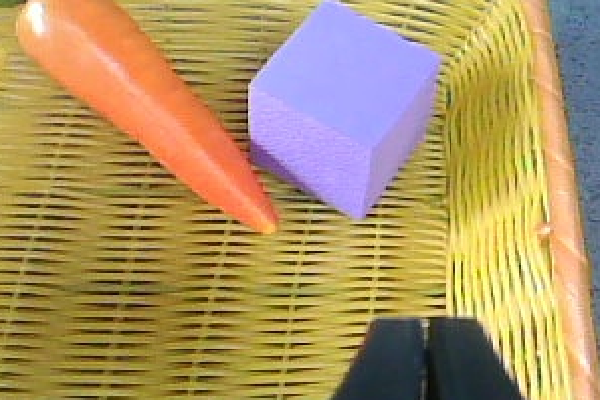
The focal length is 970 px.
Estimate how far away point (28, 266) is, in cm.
39.8
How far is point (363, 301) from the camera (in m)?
0.418
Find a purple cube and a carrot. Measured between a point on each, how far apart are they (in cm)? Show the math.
Purple cube: at (343, 96), depth ≈ 39.8 cm
Carrot: at (84, 40), depth ≈ 40.4 cm
Gap in the image plane ≈ 11.0 cm
Depth gap = 40.4 - 39.8 = 0.6 cm
Straight-line distance = sqrt(gap in the image plane^2 + depth gap^2) = sqrt(11.0^2 + 0.6^2) = 11.0 cm
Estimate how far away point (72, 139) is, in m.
0.433
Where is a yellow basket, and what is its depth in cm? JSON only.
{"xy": [58, 367], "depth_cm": 37.8}
